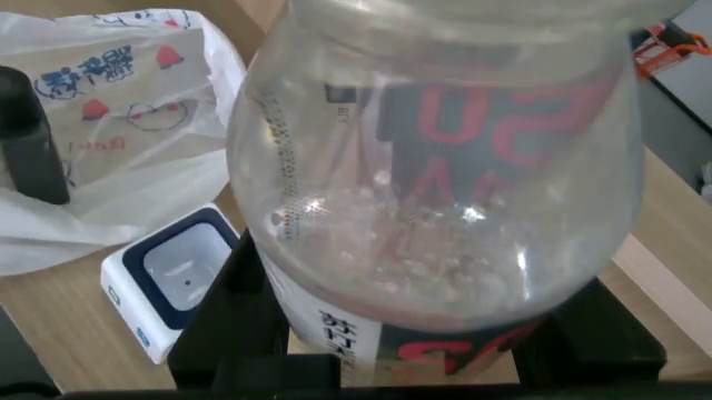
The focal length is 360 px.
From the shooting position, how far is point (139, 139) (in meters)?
0.442

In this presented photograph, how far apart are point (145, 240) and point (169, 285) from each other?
0.152 feet

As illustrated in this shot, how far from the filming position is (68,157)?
1.283ft

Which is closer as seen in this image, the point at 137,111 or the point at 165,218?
the point at 165,218

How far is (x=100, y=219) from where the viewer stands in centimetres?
34.3

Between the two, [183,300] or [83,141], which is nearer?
[183,300]

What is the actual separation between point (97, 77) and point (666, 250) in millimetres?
591

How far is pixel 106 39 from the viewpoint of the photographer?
0.395m

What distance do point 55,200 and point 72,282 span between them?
81 mm

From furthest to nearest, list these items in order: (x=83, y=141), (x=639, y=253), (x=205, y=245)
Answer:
(x=83, y=141) → (x=205, y=245) → (x=639, y=253)

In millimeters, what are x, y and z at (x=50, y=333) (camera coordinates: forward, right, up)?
(302, -255, -115)

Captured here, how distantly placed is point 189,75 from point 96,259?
26.2 cm

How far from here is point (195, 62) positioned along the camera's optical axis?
472 mm

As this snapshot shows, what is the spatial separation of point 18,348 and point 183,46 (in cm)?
35.2

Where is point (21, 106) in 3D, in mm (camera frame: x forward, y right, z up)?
(274, -253, 69)

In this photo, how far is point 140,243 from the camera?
31.5 cm

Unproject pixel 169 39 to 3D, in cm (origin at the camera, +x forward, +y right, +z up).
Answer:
(43.4, -22.2, 19.0)

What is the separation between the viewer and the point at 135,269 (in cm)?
30.4

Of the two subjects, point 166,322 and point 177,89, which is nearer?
point 166,322

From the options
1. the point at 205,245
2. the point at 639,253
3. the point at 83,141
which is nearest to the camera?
the point at 639,253

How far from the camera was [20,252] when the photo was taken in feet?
0.997

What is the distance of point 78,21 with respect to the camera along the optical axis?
1.241ft

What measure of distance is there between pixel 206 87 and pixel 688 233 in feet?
1.899
